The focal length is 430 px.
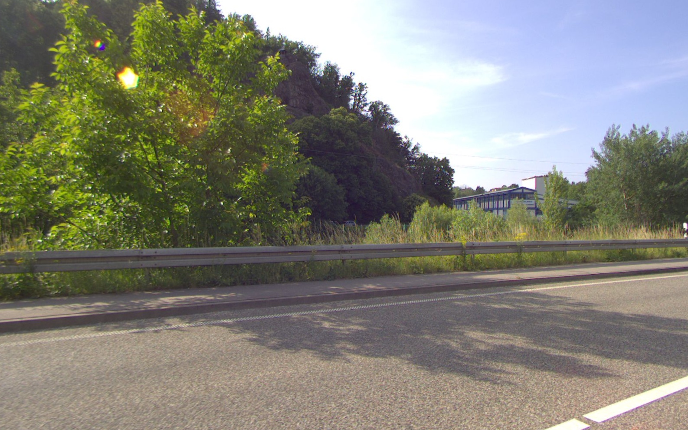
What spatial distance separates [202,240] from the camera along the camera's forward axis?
27.0 feet

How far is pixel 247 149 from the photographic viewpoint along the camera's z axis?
980 centimetres

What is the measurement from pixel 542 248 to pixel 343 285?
820 cm

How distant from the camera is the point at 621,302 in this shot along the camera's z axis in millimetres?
7273

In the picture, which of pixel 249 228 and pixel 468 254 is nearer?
pixel 249 228

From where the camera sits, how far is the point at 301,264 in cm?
893

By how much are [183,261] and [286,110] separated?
3395mm

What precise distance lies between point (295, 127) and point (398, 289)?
571 centimetres

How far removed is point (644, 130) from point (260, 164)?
50980mm

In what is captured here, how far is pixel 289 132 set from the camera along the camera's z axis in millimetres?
11311

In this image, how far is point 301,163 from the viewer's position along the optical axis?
1106 centimetres

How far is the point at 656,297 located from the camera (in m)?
7.85

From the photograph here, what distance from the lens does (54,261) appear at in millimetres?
6434

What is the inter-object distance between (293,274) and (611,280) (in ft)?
22.9

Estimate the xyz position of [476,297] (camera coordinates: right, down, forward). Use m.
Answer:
(2.21, 1.34, 7.29)

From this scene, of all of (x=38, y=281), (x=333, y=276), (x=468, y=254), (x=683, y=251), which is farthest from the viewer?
(x=683, y=251)

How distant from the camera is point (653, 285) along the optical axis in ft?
30.0

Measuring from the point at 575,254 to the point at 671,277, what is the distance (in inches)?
123

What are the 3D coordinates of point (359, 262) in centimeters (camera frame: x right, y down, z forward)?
(34, 102, 953)

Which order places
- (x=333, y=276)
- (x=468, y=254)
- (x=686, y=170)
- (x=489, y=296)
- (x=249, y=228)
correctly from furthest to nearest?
(x=686, y=170), (x=468, y=254), (x=249, y=228), (x=333, y=276), (x=489, y=296)

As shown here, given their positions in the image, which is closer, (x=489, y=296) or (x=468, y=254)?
(x=489, y=296)

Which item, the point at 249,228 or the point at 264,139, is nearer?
the point at 264,139

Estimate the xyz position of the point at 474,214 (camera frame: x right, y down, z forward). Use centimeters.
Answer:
(861, -4, 2862)
